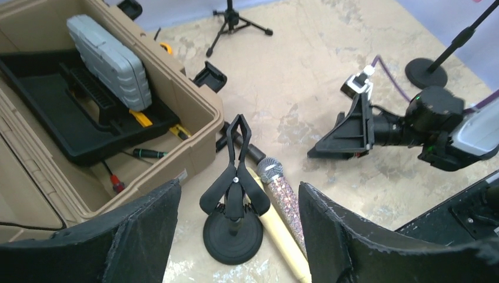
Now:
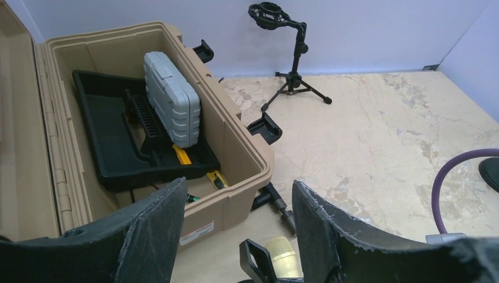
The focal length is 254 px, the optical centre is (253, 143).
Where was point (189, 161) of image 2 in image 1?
[149, 122]
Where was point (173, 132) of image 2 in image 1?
[125, 98]
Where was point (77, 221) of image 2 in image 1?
[66, 198]
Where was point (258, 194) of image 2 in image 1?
[219, 136]
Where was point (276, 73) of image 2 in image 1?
[213, 13]
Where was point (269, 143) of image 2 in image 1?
[216, 91]
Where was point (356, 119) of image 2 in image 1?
[298, 46]
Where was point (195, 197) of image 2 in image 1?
[164, 153]
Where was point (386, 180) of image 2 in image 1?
[329, 98]
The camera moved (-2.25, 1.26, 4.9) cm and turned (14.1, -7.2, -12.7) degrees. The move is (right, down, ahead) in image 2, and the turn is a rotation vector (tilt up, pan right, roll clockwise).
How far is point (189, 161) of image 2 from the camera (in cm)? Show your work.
Match in image 1: (149, 122)
Lens distortion: small
Without the rotation = (149, 122) rotated by (-14.1, 7.2, 12.7) degrees = (185, 166)
Parallax in y = 166 - 161 = 5 px, too small to triangulate
Depth by eye ≈ 49.7 cm
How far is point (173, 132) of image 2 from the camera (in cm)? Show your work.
Match in image 1: (125, 98)
Lens distortion: small
Without the rotation = (125, 98) rotated by (-14.1, 7.2, 12.7) degrees = (170, 140)
Parallax in y = 140 - 132 = 8 px, too small to triangulate
Depth by eye ≈ 47.1 cm
